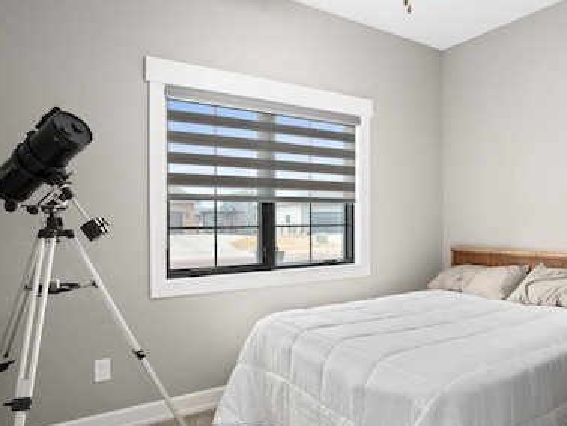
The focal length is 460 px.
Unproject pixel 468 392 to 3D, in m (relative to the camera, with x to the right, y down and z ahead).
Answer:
(0.68, 0.66, 1.60)

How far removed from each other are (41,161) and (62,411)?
1393 millimetres

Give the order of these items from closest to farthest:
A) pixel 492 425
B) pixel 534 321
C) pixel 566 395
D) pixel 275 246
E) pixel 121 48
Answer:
pixel 492 425 < pixel 566 395 < pixel 534 321 < pixel 121 48 < pixel 275 246

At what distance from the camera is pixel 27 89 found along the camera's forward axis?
2593 millimetres

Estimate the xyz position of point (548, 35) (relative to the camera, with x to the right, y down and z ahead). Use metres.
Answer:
(1.94, -1.30, 3.25)

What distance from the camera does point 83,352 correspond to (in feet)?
8.73

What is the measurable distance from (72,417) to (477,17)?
3.78 metres

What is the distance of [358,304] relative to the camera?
2.93 metres

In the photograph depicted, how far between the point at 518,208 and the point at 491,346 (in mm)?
1838

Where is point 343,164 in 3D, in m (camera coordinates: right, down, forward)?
(0.48, -0.38, 3.64)

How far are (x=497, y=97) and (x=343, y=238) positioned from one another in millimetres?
1696

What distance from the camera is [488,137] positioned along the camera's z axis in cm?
370

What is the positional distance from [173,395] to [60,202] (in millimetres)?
1360

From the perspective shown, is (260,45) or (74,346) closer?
(74,346)

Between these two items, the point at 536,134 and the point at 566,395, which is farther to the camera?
the point at 536,134

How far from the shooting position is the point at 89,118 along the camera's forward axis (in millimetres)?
2727

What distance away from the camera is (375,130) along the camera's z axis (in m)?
3.74

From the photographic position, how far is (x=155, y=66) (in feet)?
9.43

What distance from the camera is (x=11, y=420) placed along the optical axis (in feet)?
8.15

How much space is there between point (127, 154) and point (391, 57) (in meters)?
2.28

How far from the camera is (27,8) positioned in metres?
2.60

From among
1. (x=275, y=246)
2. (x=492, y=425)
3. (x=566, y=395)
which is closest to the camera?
(x=492, y=425)

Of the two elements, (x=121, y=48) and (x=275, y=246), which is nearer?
(x=121, y=48)
